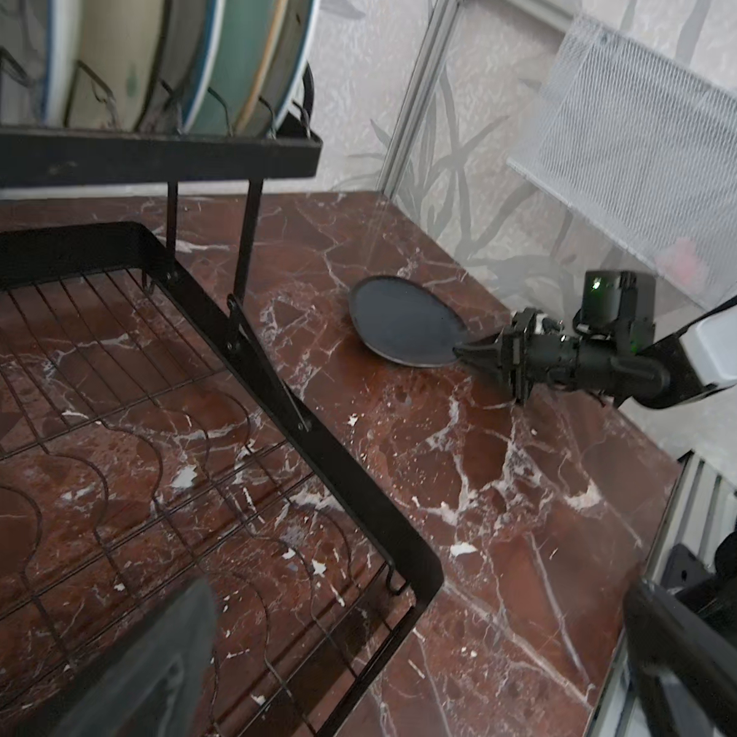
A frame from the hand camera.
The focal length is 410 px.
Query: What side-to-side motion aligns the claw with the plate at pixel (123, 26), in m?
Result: It comes to 0.096m left.
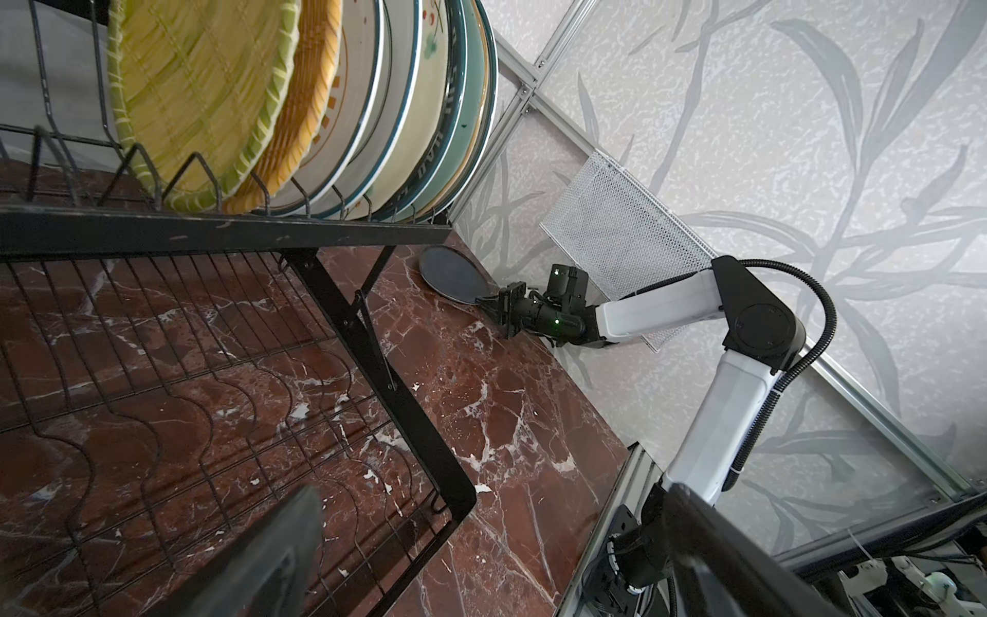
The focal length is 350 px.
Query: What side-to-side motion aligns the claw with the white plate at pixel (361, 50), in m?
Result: It comes to 0.075m left.
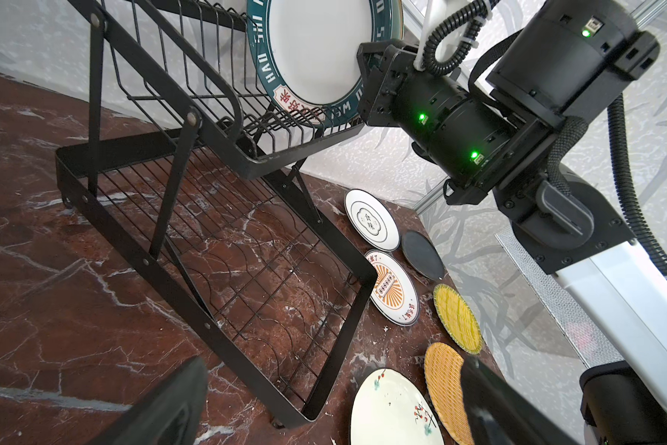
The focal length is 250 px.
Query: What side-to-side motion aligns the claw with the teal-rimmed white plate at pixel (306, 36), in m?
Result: It comes to 0.038m left.
